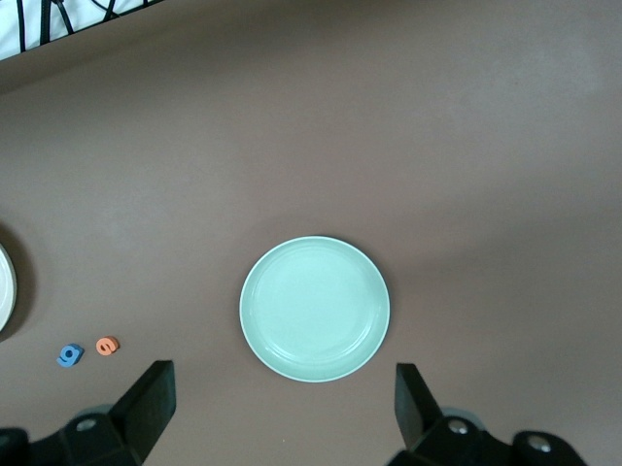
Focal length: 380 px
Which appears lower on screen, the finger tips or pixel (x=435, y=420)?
pixel (x=435, y=420)
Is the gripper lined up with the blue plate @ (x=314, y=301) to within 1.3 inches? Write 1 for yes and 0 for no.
0
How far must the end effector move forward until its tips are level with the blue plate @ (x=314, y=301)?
about 13.6 inches
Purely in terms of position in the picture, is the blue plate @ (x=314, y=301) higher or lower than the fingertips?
higher
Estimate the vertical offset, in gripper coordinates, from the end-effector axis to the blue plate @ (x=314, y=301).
down by 2.9 inches
